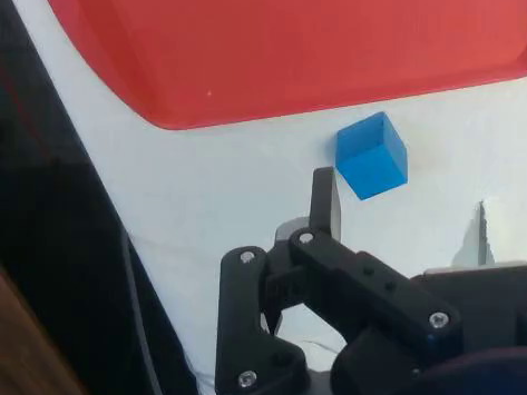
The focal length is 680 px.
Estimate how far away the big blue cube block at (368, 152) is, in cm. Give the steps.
Actual span: about 6.6 cm
Edges: (356, 124), (385, 190)
Span in the image = sqrt((385 - 356)^2 + (190 - 124)^2) = 72 px
Distance = focal length * actual span / span in the image = 680 * 6.6 / 72 = 62.3 cm
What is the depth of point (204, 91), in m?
0.600
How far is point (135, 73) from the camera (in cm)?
57.6
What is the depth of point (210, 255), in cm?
75.9
